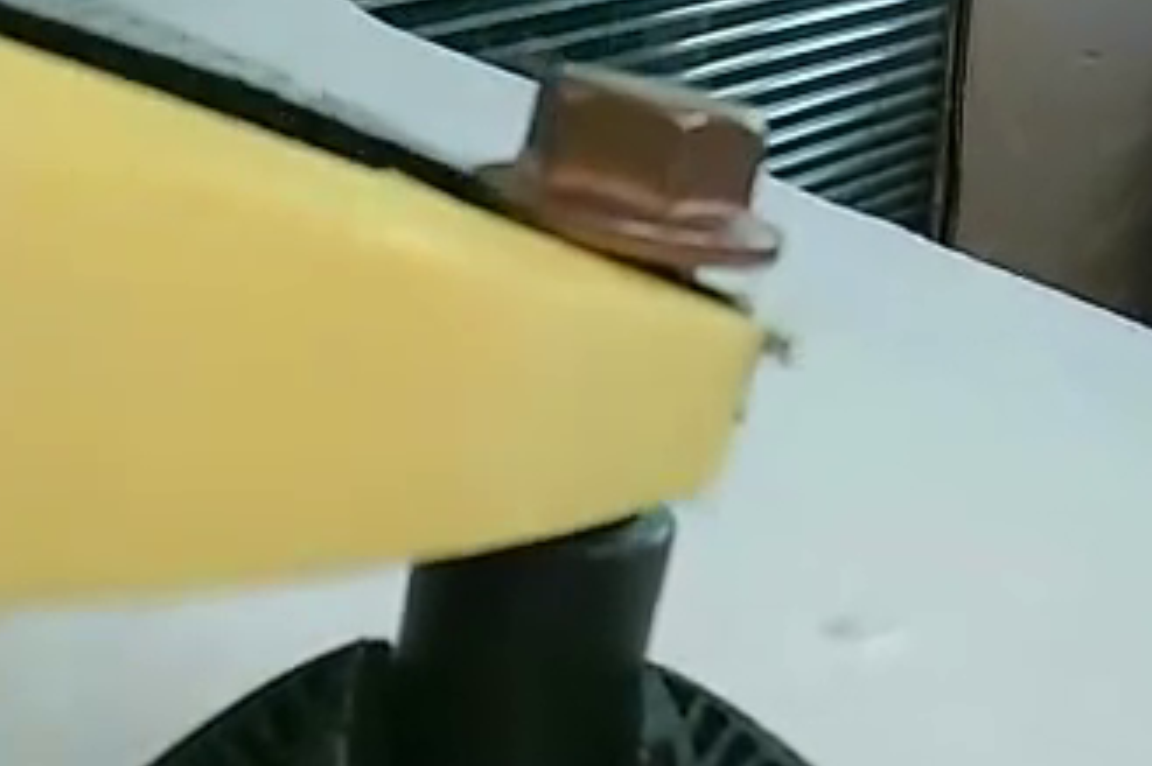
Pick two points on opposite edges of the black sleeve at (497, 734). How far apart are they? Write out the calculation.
Actual span ≈ 2.3 cm
Opposite edges: (357, 715), (641, 754)
Span in pixels = sqrt((641 - 357)^2 + (754 - 715)^2) = 287 px
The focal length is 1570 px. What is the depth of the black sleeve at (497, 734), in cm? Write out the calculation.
Distance = focal length * actual span / span in pixels = 1570 * 2.3 / 287 = 12.6 cm
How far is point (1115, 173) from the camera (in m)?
1.771
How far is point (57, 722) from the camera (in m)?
0.322
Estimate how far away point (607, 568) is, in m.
0.117
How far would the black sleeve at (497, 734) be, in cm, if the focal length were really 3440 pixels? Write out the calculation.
Distance = focal length * actual span / span in pixels = 3440 * 2.3 / 287 = 27.6 cm
